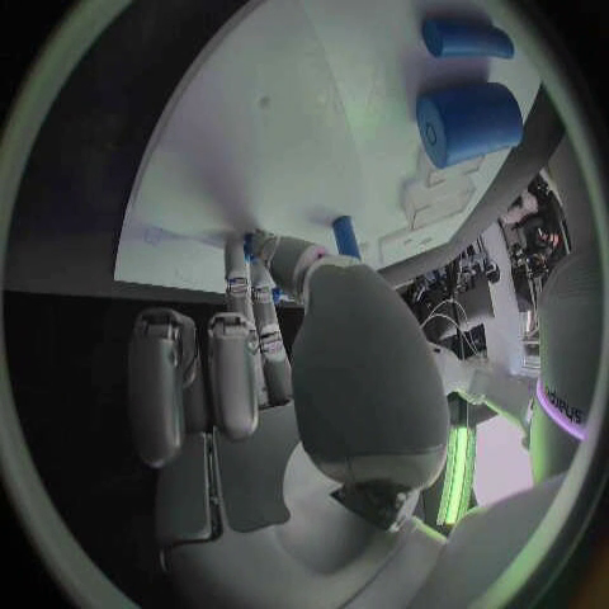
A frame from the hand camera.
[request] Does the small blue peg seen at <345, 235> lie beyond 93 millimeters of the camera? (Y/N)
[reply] Y
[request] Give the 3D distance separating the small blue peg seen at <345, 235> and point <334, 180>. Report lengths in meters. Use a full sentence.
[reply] Between the small blue peg seen at <345, 235> and point <334, 180>, the distance is 0.037 meters.
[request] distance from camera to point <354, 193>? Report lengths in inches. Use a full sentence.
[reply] Point <354, 193> sits 4.5 inches from the camera.
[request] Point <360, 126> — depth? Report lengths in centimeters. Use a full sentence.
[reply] Along the camera's viewing axis, point <360, 126> is 6.8 centimeters out.
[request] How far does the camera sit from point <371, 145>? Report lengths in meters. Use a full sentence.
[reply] The range from the camera to point <371, 145> is 0.079 meters.
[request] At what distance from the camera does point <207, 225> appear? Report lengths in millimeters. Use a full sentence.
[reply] The distance from the camera to point <207, 225> is 96 millimeters.
